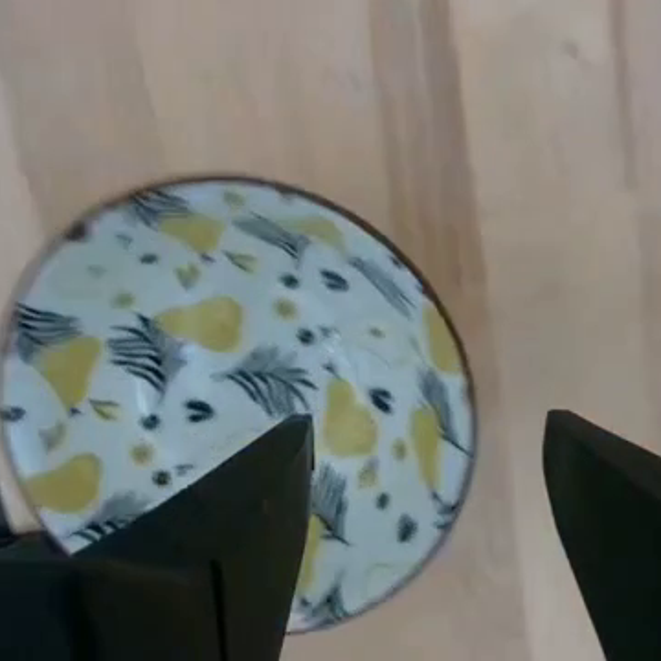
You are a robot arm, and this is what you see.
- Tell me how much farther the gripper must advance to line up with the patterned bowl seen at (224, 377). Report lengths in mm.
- roughly 74 mm
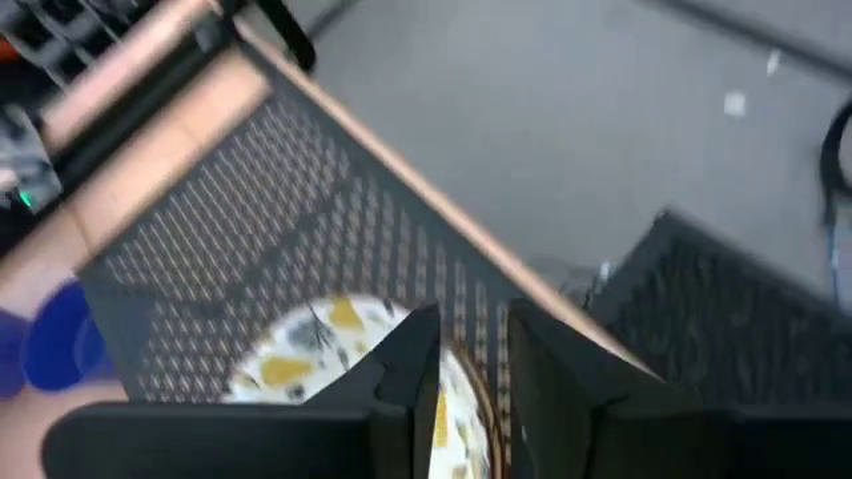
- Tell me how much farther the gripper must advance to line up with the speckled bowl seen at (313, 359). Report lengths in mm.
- roughly 104 mm
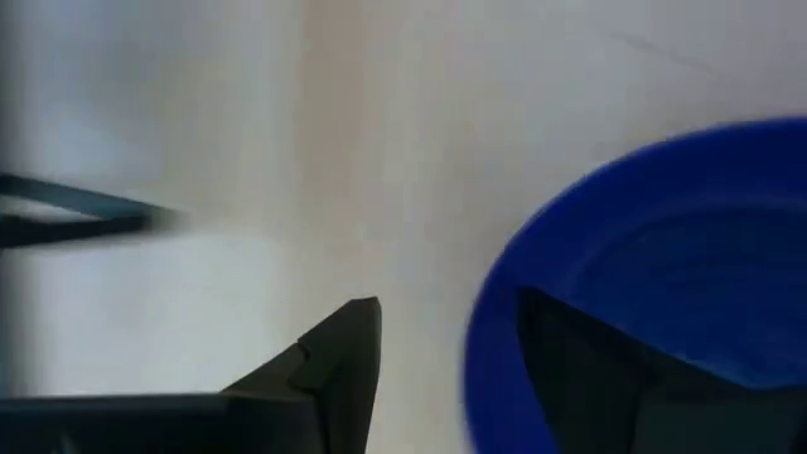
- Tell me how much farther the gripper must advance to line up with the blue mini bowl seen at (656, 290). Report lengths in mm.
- roughly 8 mm
